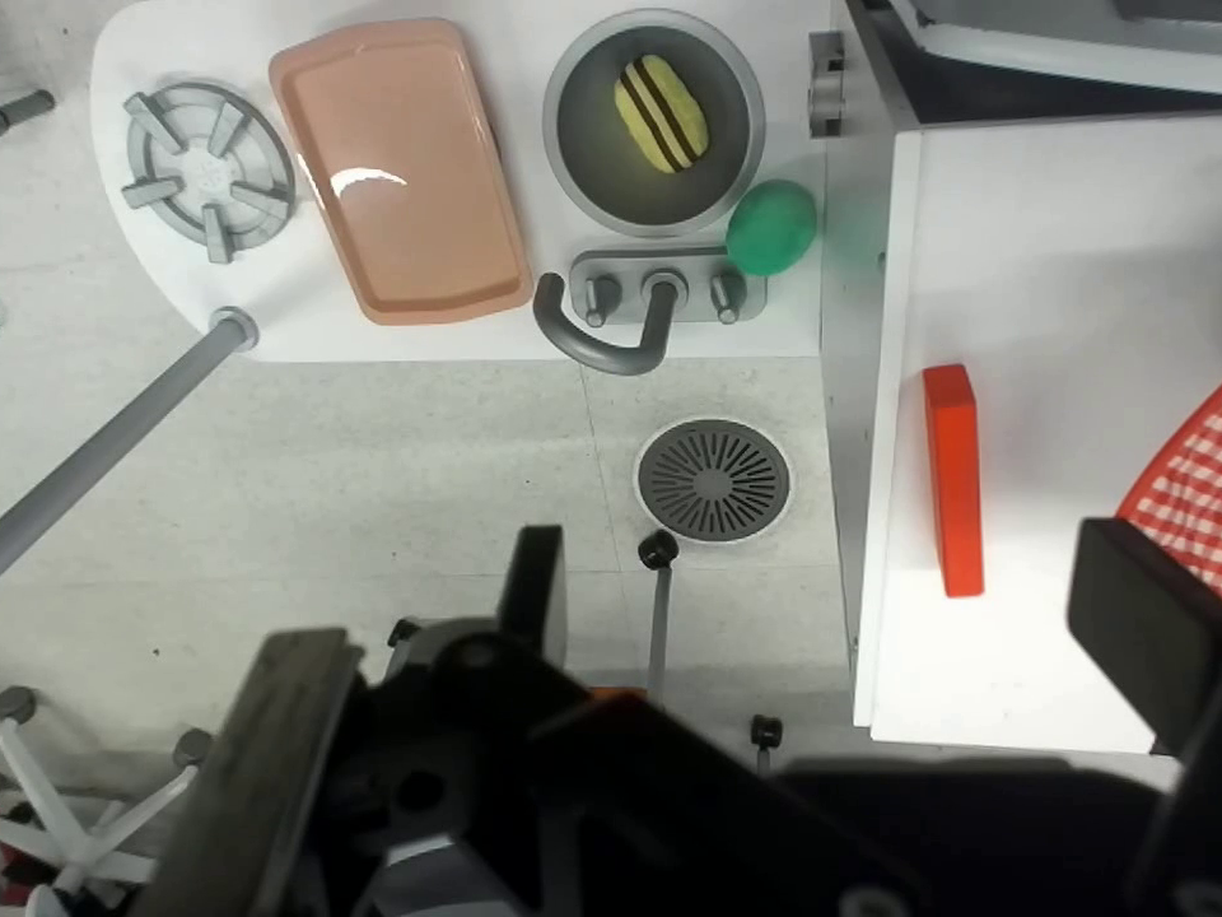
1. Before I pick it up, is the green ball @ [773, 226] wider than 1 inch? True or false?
True
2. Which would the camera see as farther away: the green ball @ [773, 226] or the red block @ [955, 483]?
green ball
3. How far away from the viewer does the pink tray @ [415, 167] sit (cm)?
70.7
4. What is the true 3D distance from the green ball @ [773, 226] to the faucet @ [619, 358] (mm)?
153
